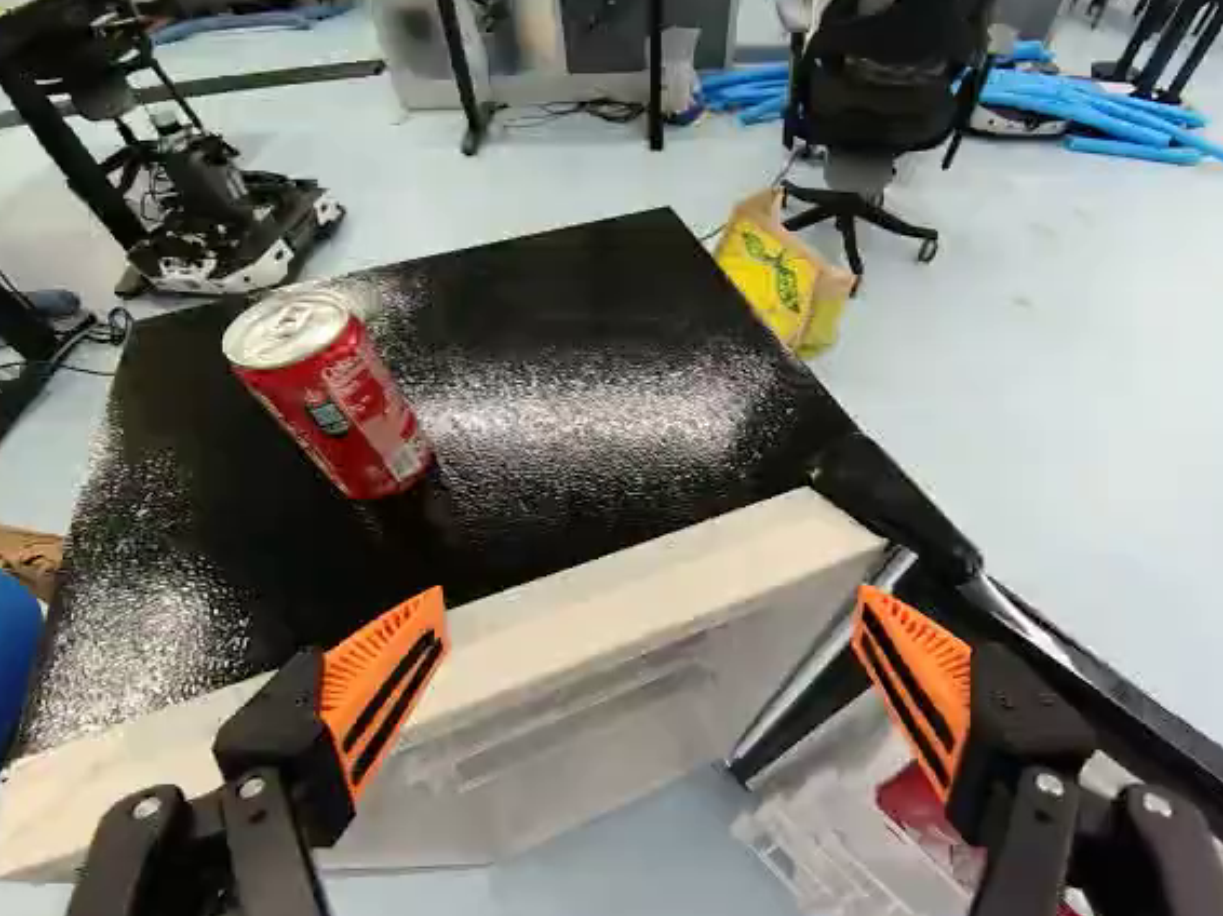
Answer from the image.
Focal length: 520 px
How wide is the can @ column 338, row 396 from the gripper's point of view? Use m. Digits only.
0.053

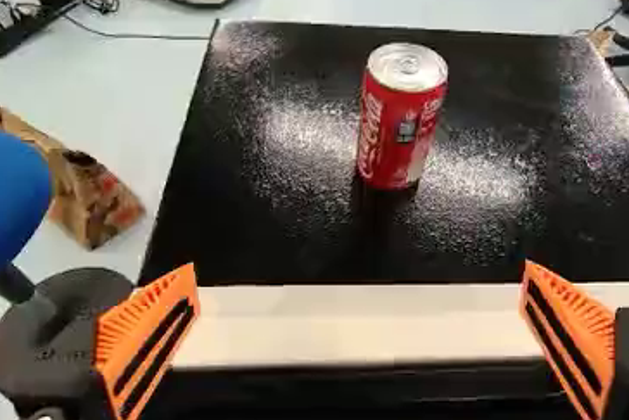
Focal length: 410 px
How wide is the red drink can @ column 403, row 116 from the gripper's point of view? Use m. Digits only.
0.053

